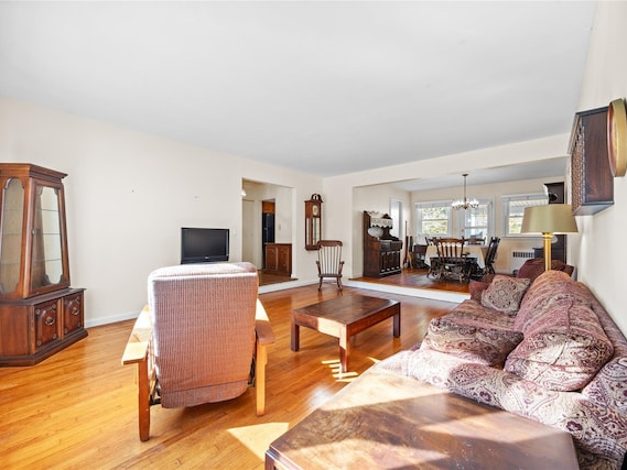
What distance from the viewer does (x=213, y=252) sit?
430 cm

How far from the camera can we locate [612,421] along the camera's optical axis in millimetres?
861

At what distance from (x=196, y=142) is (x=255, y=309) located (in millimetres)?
3484

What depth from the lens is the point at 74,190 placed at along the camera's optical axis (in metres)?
3.14

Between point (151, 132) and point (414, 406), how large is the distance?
168 inches

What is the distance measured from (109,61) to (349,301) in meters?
3.09

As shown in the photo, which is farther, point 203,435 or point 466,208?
point 466,208

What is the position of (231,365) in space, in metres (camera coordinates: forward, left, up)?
(1.64, 0.49, -0.78)

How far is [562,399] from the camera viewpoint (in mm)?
929

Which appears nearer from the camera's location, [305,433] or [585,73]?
[305,433]

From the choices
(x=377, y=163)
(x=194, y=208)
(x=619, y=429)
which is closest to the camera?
(x=619, y=429)

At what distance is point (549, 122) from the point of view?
3.59m

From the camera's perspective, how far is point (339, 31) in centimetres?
194

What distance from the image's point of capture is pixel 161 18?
176 centimetres

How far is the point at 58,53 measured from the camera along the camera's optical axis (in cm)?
207

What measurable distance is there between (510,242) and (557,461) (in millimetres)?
8402

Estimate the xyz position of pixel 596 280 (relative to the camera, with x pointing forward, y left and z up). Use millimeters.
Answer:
(1975, -1870, -300)

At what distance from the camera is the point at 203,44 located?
2020 millimetres

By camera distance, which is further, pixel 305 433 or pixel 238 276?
pixel 238 276

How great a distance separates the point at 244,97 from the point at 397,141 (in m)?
2.41

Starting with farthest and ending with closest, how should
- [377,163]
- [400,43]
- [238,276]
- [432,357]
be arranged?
[377,163] → [400,43] → [238,276] → [432,357]

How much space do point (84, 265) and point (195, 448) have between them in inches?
112

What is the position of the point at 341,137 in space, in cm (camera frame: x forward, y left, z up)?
(408, -38, 141)
